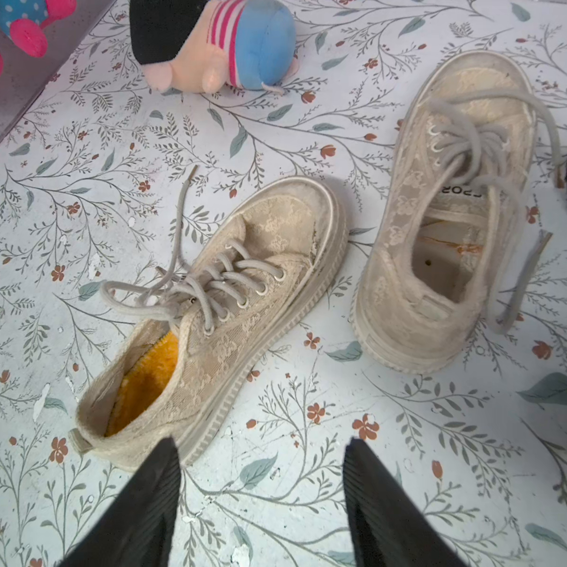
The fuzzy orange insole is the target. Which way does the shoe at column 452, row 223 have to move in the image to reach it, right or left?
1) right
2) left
2
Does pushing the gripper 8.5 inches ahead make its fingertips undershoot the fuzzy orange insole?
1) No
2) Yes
1
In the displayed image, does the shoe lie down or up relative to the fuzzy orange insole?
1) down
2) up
2
